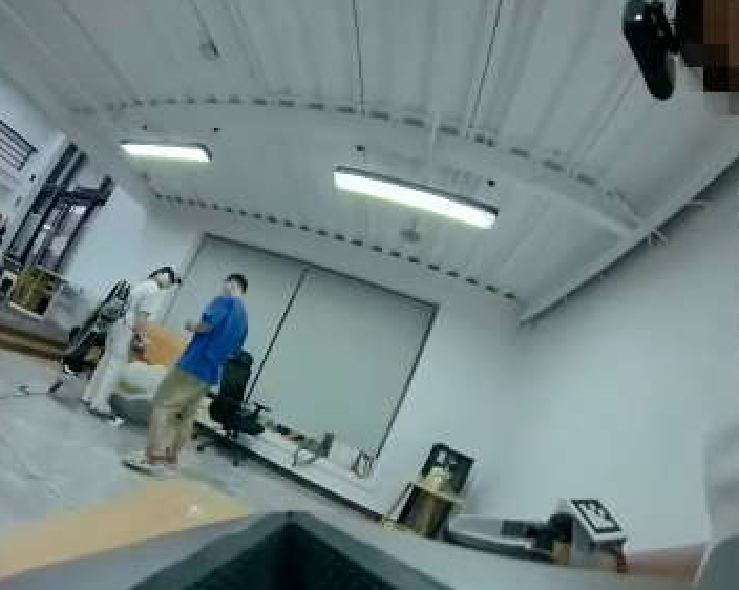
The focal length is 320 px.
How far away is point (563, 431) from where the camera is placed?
1975 millimetres

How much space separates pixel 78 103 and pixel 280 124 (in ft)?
7.78

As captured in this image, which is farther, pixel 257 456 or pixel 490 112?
pixel 257 456

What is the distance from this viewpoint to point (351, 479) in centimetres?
276.9

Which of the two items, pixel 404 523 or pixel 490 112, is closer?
pixel 490 112

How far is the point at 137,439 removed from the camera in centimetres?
173.9

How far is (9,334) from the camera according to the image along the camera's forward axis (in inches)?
72.92

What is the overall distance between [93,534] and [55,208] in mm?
6294

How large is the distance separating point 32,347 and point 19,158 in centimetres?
439.6

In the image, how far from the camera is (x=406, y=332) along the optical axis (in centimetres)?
352.3

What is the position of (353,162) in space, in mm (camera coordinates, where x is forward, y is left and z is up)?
(2502, 94, 1039)

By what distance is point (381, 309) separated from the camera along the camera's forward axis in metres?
3.62

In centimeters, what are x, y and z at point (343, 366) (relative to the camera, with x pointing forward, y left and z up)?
(335.7, 26.7, -76.2)

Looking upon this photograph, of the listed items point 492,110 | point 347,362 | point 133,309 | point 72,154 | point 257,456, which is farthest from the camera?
point 72,154

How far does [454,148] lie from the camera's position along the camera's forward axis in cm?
195.5

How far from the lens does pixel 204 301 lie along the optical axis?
3.62 meters

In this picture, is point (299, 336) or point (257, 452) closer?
point (257, 452)

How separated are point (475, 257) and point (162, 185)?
3.83m

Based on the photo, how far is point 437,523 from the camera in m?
2.21

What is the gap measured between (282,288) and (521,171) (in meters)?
2.73

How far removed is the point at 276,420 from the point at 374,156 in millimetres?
2673

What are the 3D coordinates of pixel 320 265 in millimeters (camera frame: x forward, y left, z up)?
(3702, 560, 350)

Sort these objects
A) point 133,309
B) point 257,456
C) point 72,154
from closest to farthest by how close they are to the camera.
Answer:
point 133,309 → point 257,456 → point 72,154
